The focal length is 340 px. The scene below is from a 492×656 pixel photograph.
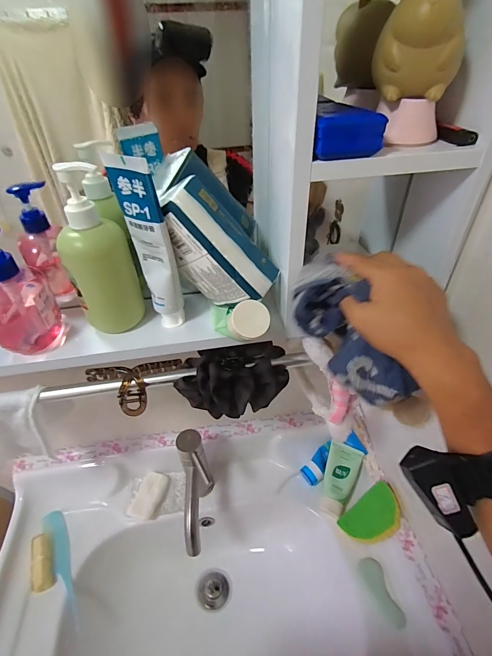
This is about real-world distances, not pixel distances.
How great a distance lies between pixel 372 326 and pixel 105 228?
0.940 feet

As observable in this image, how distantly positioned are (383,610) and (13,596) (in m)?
0.60

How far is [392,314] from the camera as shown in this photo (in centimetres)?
29.9

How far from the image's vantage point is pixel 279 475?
70.4 cm

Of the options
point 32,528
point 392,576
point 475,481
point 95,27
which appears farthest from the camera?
point 95,27

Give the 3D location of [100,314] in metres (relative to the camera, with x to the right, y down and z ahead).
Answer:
(-0.169, -0.015, 0.394)

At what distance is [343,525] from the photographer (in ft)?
2.02

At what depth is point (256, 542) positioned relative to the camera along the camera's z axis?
27.44 inches

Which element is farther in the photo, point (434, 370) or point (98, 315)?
point (98, 315)

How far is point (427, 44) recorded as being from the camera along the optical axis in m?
0.27

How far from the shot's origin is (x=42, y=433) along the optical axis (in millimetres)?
464

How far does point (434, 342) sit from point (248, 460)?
0.55m

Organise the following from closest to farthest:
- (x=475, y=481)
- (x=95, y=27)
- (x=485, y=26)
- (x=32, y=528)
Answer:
(x=475, y=481)
(x=485, y=26)
(x=32, y=528)
(x=95, y=27)

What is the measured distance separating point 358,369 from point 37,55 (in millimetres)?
1908

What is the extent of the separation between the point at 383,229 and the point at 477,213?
0.472ft

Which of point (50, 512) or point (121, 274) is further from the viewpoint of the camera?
point (50, 512)

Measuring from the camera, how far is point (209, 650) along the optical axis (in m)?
0.64

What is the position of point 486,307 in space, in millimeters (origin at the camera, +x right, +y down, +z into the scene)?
(257, -22, 362)

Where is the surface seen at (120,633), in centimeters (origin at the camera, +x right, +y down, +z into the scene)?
(-22.2, 54.1, 59.9)

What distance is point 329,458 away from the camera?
0.69 meters

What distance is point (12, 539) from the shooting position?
2.019 ft

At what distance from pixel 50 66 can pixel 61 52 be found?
0.08 meters

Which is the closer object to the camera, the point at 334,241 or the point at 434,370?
the point at 434,370
